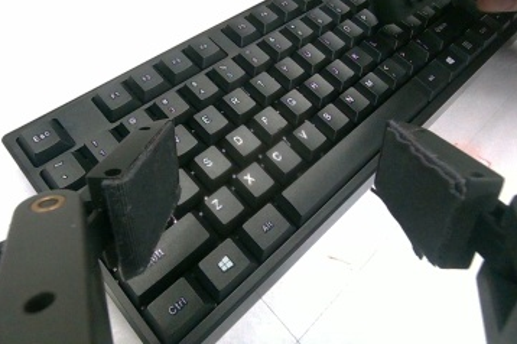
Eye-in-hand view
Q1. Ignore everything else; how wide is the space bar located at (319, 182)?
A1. 1.6 cm, roughly.

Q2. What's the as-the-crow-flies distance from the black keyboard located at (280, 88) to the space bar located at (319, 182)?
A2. The distance is about 5.7 cm.

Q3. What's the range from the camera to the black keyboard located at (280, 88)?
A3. I'd say 16.9 cm.

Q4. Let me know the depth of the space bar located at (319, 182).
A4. I'd say 14.9 cm.

